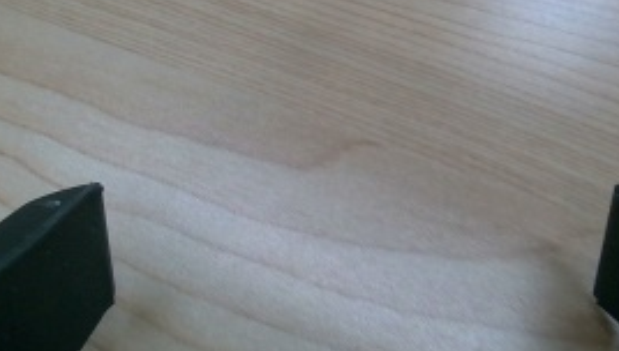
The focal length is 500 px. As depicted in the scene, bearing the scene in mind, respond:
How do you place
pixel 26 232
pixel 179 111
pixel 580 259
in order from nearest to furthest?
pixel 26 232 → pixel 580 259 → pixel 179 111

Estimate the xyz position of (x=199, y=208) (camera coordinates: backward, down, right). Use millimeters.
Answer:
(-111, 7, -24)

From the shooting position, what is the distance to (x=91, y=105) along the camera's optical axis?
0.410 ft

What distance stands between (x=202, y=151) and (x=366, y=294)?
50 mm

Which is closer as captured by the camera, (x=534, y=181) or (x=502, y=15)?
(x=534, y=181)

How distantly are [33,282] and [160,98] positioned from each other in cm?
6.9

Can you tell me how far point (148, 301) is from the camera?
0.102 m

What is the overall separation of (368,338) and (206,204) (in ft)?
0.146

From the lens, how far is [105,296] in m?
0.090

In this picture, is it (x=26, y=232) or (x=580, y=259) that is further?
(x=580, y=259)

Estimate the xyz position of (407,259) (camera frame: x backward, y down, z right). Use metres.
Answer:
(-0.104, 0.017, 0.020)

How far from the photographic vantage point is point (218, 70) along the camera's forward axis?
0.423ft

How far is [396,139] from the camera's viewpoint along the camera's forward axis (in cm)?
11.7

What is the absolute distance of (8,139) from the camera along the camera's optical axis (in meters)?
0.121

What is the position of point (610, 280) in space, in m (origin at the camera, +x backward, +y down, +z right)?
(-0.087, 0.018, 0.052)

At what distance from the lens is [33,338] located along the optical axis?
66 mm

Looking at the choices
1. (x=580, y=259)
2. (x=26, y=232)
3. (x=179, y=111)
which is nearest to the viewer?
(x=26, y=232)

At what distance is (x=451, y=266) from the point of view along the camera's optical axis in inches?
4.04

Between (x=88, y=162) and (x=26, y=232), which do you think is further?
(x=88, y=162)

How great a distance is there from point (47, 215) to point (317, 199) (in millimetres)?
56

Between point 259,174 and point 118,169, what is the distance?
3.3 cm

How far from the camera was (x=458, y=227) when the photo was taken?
10.7 centimetres
